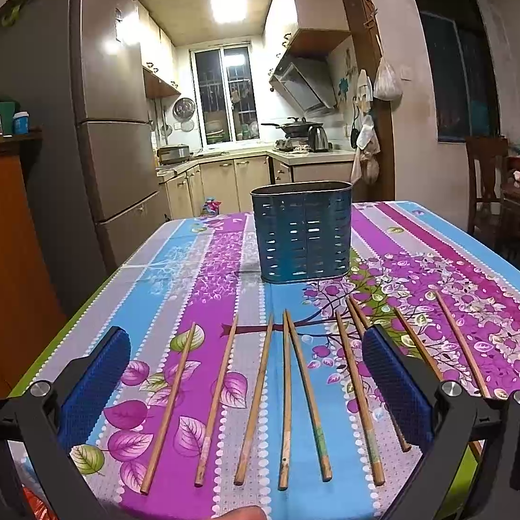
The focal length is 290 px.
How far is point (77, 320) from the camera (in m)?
0.398
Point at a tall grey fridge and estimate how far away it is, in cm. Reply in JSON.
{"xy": [66, 59], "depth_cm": 69.9}
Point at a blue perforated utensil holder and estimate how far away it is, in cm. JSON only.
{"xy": [301, 220], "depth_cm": 40.9}
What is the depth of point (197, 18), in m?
2.283
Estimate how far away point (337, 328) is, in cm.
32.8
